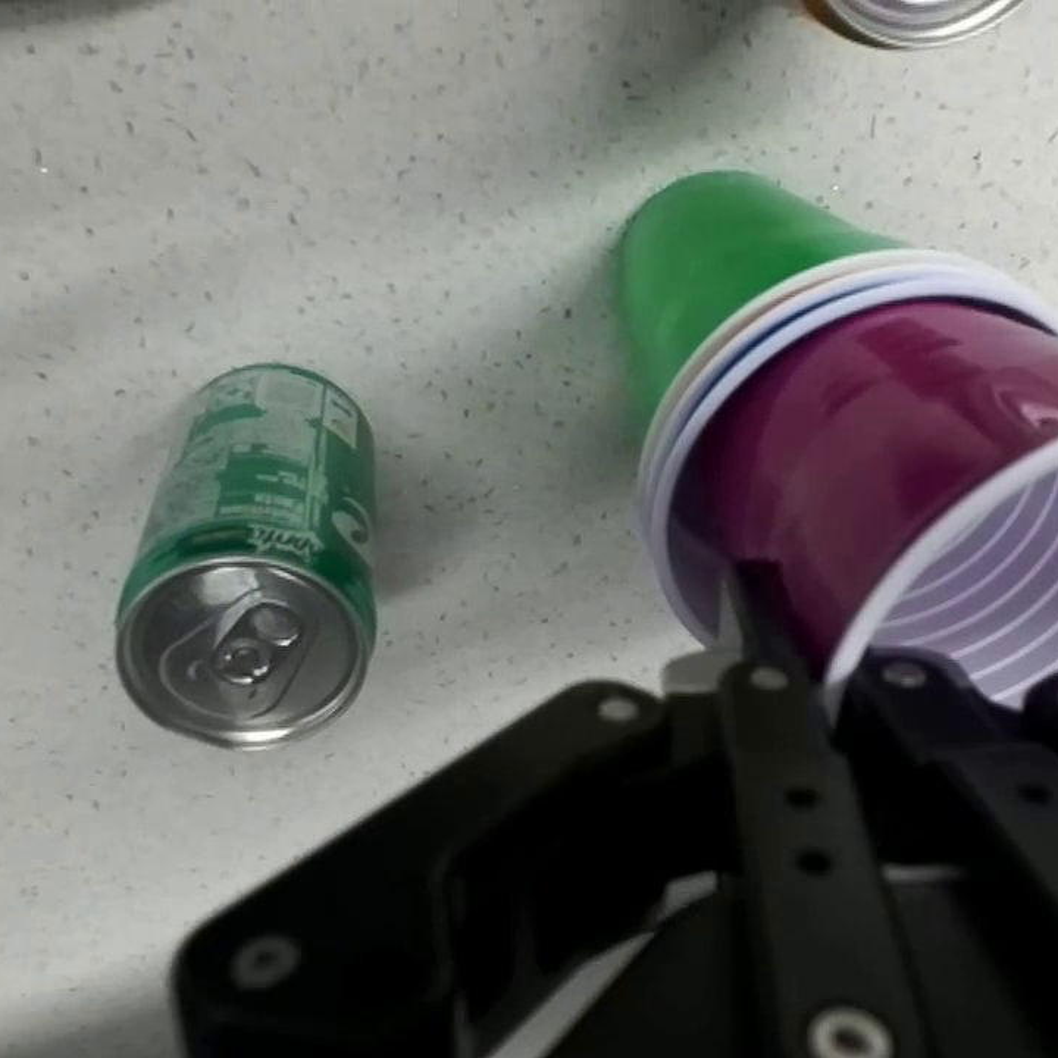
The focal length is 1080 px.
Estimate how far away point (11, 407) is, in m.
0.312
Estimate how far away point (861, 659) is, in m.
0.135
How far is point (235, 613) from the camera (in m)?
0.237
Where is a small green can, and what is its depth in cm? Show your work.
Pixel: (249, 597)
Endpoints: (146, 524), (372, 589)
Apparent span = √((372 − 146)² + (589 − 524)²) = 235 px
Actual span ≈ 5.4 cm
Distance = focal length × actual span ÷ apparent span = 1080 × 5.4 ÷ 235 = 24.8 cm
